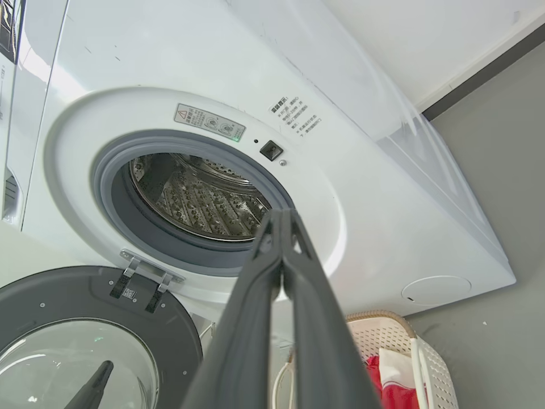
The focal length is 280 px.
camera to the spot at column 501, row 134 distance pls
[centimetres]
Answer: ~64.2 centimetres
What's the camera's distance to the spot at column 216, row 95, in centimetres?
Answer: ~28.3 centimetres
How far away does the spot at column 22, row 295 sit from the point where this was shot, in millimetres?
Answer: ~474 millimetres
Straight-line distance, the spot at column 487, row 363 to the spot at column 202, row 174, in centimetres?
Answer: ~83.1 centimetres
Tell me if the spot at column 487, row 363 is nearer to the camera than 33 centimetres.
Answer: No
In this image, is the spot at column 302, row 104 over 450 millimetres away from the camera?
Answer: No
